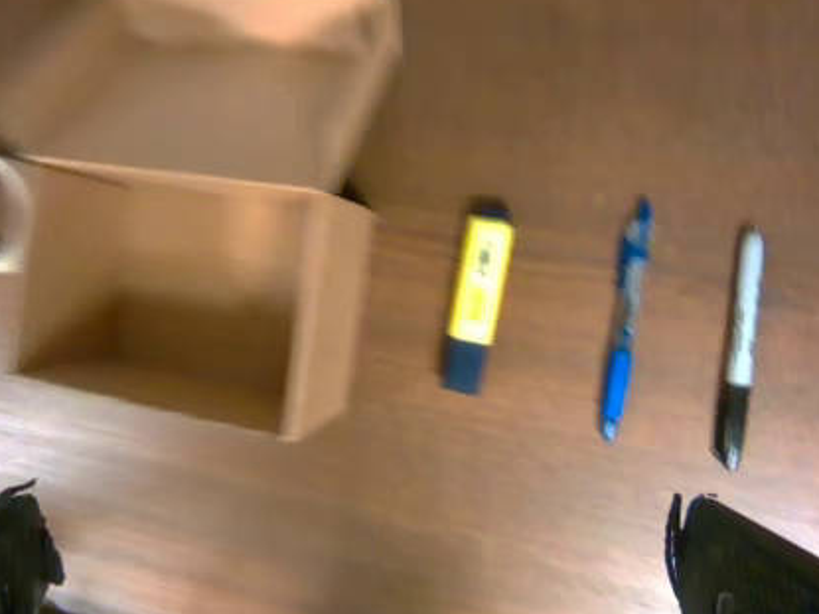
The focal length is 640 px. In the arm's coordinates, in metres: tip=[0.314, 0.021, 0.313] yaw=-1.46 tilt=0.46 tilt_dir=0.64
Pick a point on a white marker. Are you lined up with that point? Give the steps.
White marker: at (733, 401)
Spot straight below the gripper: (489, 335)
Offset right in the picture ≈ 0.139 m
Offset up in the picture ≈ -0.035 m
Picture right, in the arm's axes = (cos(yaw), sin(yaw)) = (cos(-1.46), sin(-1.46)) = (0.111, -0.994)
Picture up, in the arm's axes = (-sin(yaw), cos(yaw)) = (0.994, 0.111)
Move = offset right · picture right + offset up · picture up = 0.139 · (0.111, -0.994) + (-0.035) · (0.994, 0.111) = (-0.019, -0.142) m
Target = tip + move = (0.314, 0.021) + (-0.019, -0.142) = (0.295, -0.121) m
Length of the move = √((-0.019)² + (-0.142)²) = 0.143 m
Lined up (within 0.02 m)? 0.143 ≥ 0.02, so no
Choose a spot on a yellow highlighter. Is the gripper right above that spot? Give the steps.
Yellow highlighter: at (486, 239)
Spot straight below the gripper: (489, 335)
Offset right in the picture ≈ -0.003 m
Offset up in the picture ≈ 0.059 m
Picture right, in the arm's axes = (cos(yaw), sin(yaw)) = (cos(-1.46), sin(-1.46)) = (0.111, -0.994)
Picture up, in the arm's axes = (-sin(yaw), cos(yaw)) = (0.994, 0.111)
Move = offset right · picture right + offset up · picture up = -0.003 · (0.111, -0.994) + 0.059 · (0.994, 0.111) = (0.058, 0.010) m
Target = tip + move = (0.314, 0.021) + (0.058, 0.010) = (0.372, 0.031) m
Length of the move = √(0.058² + 0.010²) = 0.059 m
Lined up (within 0.02 m)? 0.059 ≥ 0.02, so no
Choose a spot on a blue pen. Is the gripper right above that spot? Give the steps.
Blue pen: at (636, 243)
Spot straight below the gripper: (489, 335)
Offset right in the picture ≈ 0.086 m
Offset up in the picture ≈ 0.057 m
Picture right, in the arm's axes = (cos(yaw), sin(yaw)) = (cos(-1.46), sin(-1.46)) = (0.111, -0.994)
Picture up, in the arm's axes = (-sin(yaw), cos(yaw)) = (0.994, 0.111)
Move = offset right · picture right + offset up · picture up = 0.086 · (0.111, -0.994) + 0.057 · (0.994, 0.111) = (0.066, -0.079) m
Target = tip + move = (0.314, 0.021) + (0.066, -0.079) = (0.380, -0.058) m
Length of the move = √(0.066² + (-0.079)²) = 0.103 m
Lined up (within 0.02 m)? 0.103 ≥ 0.02, so no
